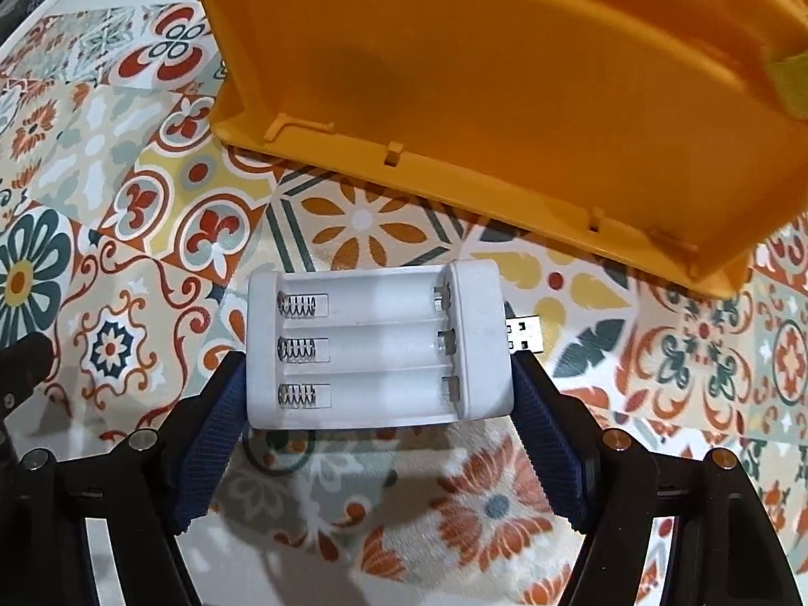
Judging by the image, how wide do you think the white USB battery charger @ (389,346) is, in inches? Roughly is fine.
2 inches.
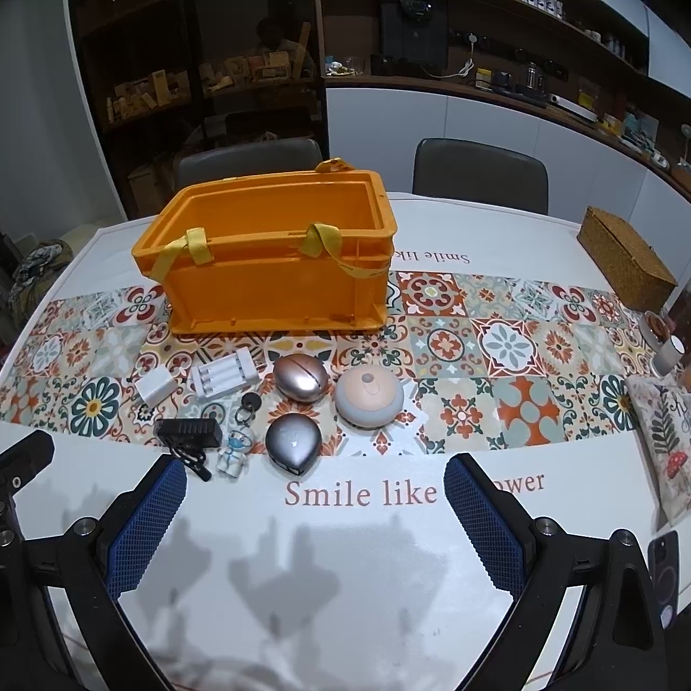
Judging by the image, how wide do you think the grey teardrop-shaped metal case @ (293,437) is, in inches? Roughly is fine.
2 inches.
